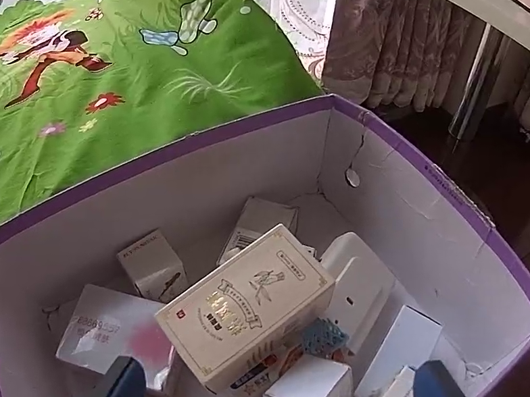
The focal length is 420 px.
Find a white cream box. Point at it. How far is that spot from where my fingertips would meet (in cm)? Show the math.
Where the fingertips would meet: at (283, 363), depth ≈ 12.9 cm
White cream box: at (231, 321), depth ≈ 22.6 cm
Ahead = object depth - fingertip depth = 22.6 - 12.9 = 9.7 cm
Right of the fingertips ≈ -2.8 cm
Down from the fingertips ≈ 0.3 cm
Straight-line distance = √(ahead² + right² + down²) = √(9.7² + (-2.8)² + 0.3²) = 10.1 cm
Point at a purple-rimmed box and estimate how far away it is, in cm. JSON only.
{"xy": [456, 269], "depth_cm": 28.9}
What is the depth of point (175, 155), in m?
0.286
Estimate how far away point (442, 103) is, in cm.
120.5
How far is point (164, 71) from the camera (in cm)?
33.5
